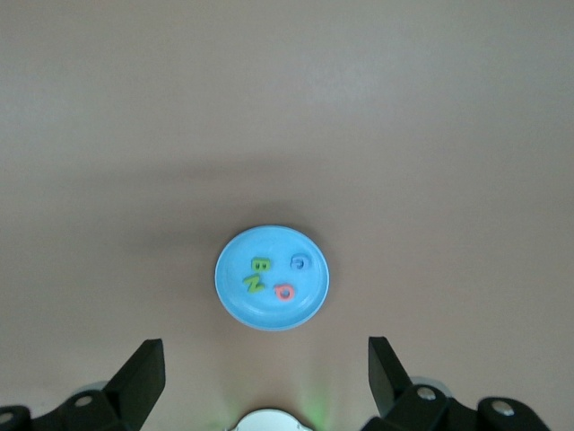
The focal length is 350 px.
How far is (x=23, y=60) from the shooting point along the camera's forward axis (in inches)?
20.73

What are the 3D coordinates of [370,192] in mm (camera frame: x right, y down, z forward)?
(137, -41, 580)

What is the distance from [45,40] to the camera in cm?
51.9

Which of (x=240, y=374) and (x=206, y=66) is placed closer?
(x=206, y=66)

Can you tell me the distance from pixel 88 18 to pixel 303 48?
32.2cm

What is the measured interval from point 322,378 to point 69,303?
503mm

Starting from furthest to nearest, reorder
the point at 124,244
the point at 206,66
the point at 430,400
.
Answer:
the point at 124,244 → the point at 206,66 → the point at 430,400

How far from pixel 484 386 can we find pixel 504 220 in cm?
34.6

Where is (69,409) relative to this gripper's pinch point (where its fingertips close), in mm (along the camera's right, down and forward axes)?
(-53, -4, -64)

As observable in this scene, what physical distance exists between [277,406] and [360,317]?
263mm

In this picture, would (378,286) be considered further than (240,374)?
No

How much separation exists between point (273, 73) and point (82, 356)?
63.9 centimetres

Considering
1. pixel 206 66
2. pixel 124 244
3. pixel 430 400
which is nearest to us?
pixel 430 400

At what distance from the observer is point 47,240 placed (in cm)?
60.7

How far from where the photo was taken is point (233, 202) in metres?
0.59

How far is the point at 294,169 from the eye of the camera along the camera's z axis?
22.46 inches

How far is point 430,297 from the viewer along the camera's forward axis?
0.63m

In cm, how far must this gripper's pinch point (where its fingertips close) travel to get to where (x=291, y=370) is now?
56.9

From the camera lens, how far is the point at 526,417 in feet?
0.30

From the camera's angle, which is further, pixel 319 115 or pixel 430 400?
pixel 319 115

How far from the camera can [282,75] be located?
0.53 meters

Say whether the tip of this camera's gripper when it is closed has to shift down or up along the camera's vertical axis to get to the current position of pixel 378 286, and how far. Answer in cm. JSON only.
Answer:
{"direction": "down", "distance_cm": 6.7}

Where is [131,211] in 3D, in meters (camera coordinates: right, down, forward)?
(-0.270, -0.009, 0.592)

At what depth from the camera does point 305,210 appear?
590 millimetres

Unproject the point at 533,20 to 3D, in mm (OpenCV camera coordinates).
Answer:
(358, -289, 505)

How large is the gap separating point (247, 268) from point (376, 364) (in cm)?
49.6

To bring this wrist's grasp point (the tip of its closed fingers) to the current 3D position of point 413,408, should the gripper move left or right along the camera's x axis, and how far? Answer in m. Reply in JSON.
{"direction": "right", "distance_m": 0.046}
